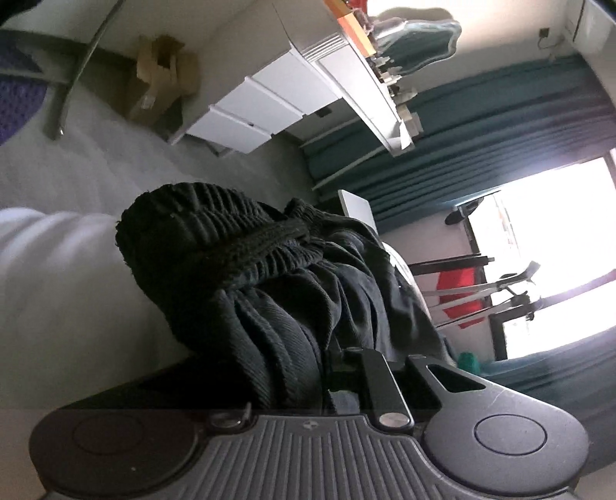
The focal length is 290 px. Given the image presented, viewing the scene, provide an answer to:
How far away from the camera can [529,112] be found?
1439 millimetres

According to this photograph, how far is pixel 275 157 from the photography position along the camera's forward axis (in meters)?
1.717

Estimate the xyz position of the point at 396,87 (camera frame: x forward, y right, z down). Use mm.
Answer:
(1489, 562, -1178)

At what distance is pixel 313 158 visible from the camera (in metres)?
2.118

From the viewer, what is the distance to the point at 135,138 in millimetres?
861

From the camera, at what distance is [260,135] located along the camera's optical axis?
1.204m

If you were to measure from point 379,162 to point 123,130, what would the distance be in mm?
1696

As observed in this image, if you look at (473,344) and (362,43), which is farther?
(473,344)

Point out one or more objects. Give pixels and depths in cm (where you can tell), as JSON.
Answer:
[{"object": "ribbed elastic waistband", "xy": [216, 239]}, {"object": "cardboard box", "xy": [158, 81], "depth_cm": 76.3}]

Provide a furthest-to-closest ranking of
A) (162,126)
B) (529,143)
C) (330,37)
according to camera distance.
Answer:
(529,143), (162,126), (330,37)

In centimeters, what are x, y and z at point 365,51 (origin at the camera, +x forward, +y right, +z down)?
(86.1, 22.6, -86.1)

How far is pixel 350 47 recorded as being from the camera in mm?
771

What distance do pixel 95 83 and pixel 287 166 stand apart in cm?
131.1

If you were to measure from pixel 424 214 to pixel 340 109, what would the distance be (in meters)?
0.952

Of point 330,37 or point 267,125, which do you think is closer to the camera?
point 330,37

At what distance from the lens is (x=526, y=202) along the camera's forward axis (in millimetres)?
1688

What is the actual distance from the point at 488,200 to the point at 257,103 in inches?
69.60

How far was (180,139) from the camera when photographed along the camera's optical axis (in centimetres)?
106.5
